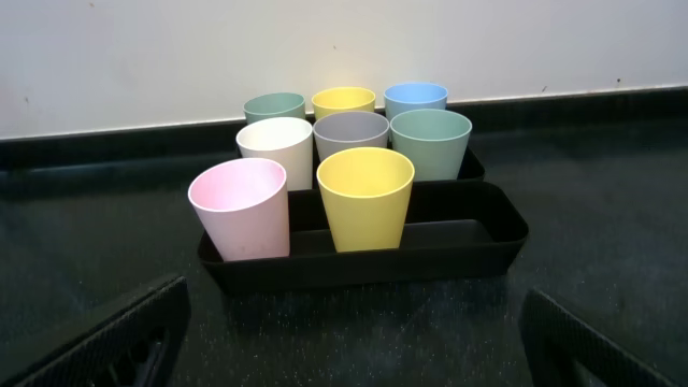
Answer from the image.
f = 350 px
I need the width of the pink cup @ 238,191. 2.7 in
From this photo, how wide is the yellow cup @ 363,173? 2.6 in
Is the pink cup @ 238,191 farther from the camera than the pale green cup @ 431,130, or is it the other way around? the pale green cup
